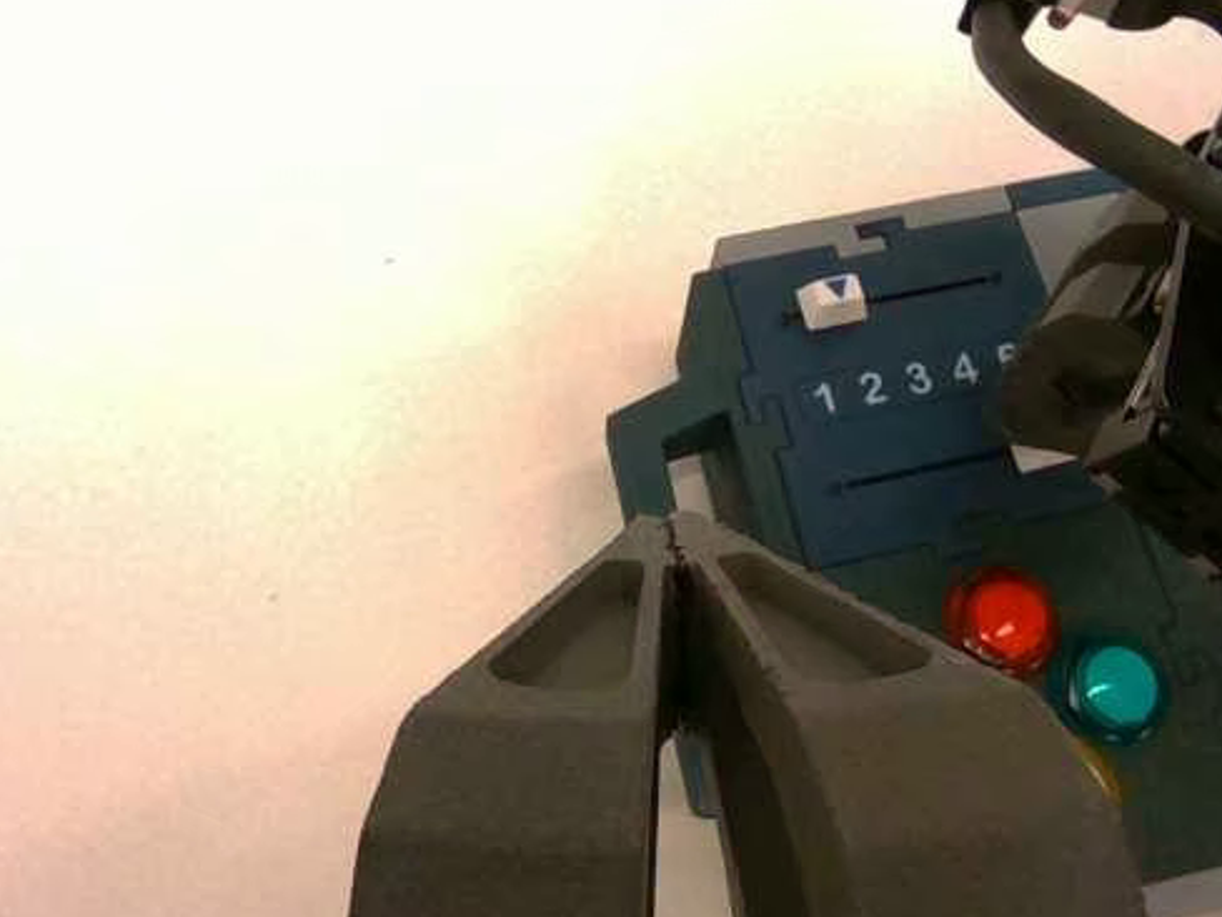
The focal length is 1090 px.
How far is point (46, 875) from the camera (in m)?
0.36
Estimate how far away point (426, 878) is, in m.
0.07
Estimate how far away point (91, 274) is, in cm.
44.1
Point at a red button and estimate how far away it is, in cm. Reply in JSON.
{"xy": [1002, 627], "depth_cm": 29.9}
